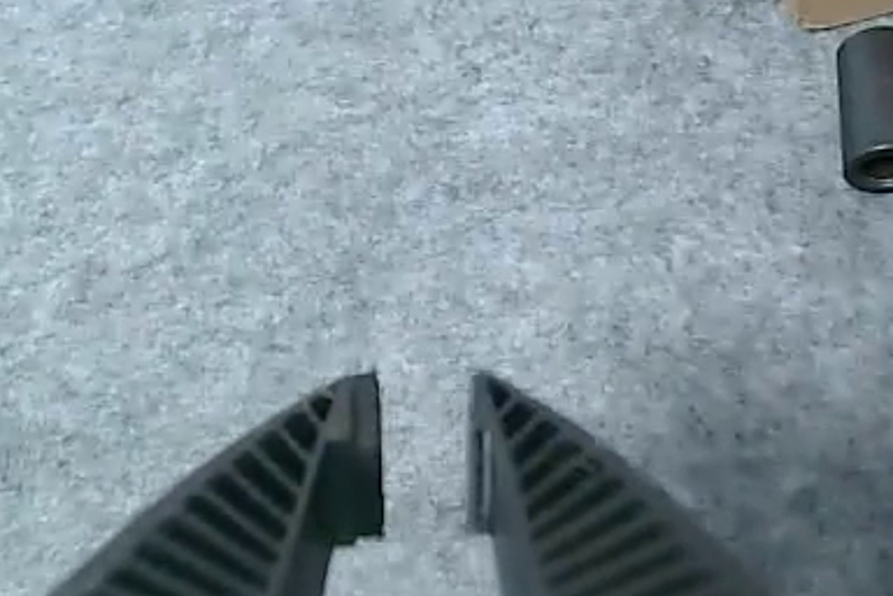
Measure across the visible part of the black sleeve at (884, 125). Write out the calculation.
Physical size ≈ 3.8 cm
Endpoints: (878, 26), (888, 191)
Apparent size = √((888 − 878)² + (191 − 26)²) = 165 px
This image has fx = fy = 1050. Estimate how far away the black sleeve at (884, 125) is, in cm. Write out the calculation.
Depth = focal length × physical size / apparent size = 1050 × 3.8 / 165 = 24.2 cm
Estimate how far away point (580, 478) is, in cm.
11.4
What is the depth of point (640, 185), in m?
0.252
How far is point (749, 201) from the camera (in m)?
0.242
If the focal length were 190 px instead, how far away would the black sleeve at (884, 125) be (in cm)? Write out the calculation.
Depth = focal length × physical size / apparent size = 190 × 3.8 / 165 = 4.4 cm
